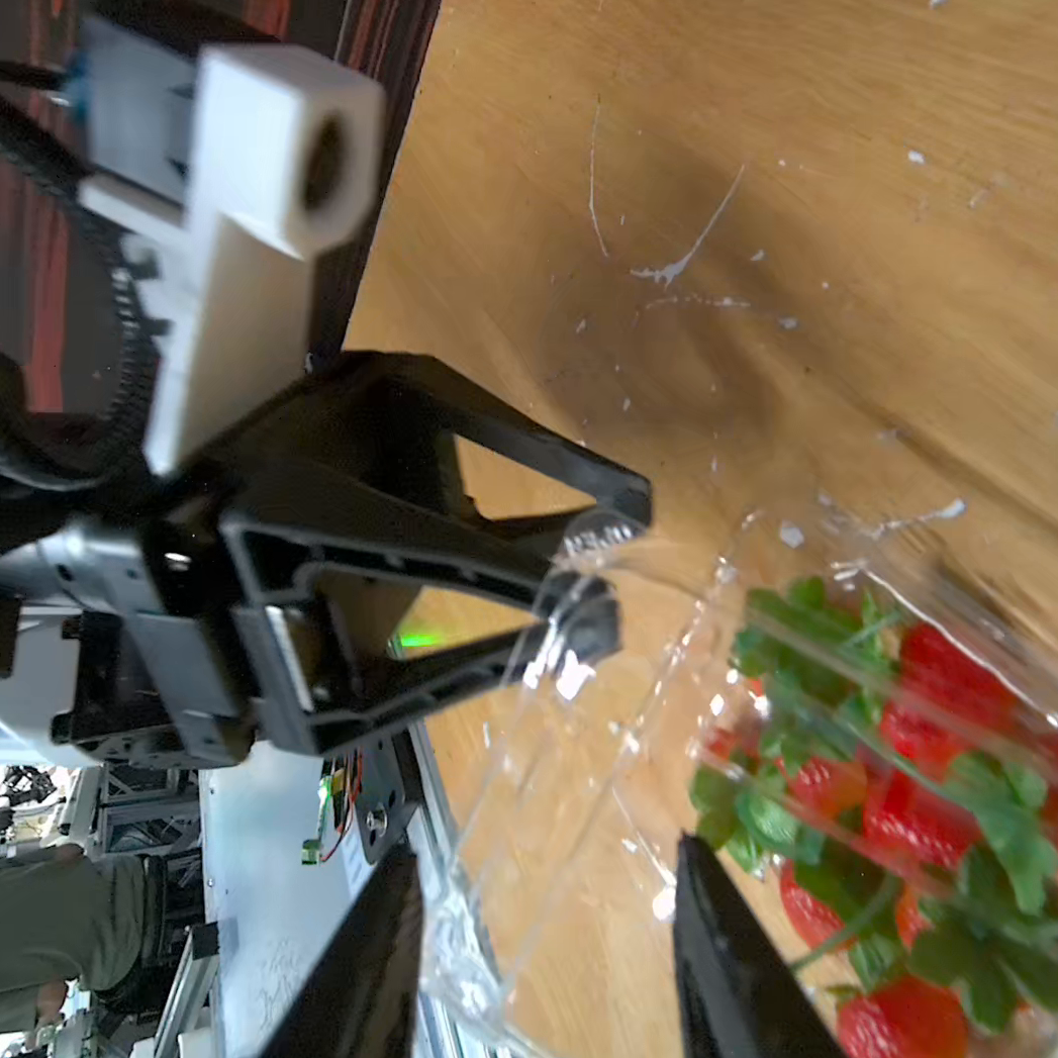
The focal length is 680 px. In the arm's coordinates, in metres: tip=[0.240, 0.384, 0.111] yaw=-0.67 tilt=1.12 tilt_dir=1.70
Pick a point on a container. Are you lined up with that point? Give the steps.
Container: pixel (1003, 892)
Where the gripper would land if it went straight down: (839, 813)
Gap right in the picture ≈ 0.026 m
Gap up in the picture ≈ -0.007 m
Picture right, in the arm's axes = (cos(yaw), sin(yaw)) = (cos(-0.67), sin(-0.67)) = (0.784, -0.621)
Picture up, in the arm's axes = (-sin(yaw), cos(yaw)) = (0.621, 0.784)
Move = gap right × picture right + gap up × picture up = 0.026 × (0.784, -0.621) + (-0.007) × (0.621, 0.784) = (0.016, -0.022) m
Target = tip + move = (0.240, 0.384) + (0.016, -0.022) = (0.256, 0.362) m
Length of the move = √(0.016² + (-0.022)²) = 0.027 m
Lined up (within 0.02 m)? 0.027 ≥ 0.02, so no
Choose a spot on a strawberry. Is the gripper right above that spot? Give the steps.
Strawberry: pixel (943, 682)
Where the gripper would land if it went straight down: (839, 813)
Gap right in the picture ≈ 0.016 m
Gap up in the picture ≈ 0.025 m
Picture right, in the arm's axes = (cos(yaw), sin(yaw)) = (cos(-0.67), sin(-0.67)) = (0.784, -0.621)
Picture up, in the arm's axes = (-sin(yaw), cos(yaw)) = (0.621, 0.784)
Move = gap right × picture right + gap up × picture up = 0.016 × (0.784, -0.621) + 0.025 × (0.621, 0.784) = (0.028, 0.010) m
Target = tip + move = (0.240, 0.384) + (0.028, 0.010) = (0.268, 0.394) m
Length of the move = √(0.028² + 0.010²) = 0.030 m
Lined up (within 0.02 m)? 0.030 ≥ 0.02, so no
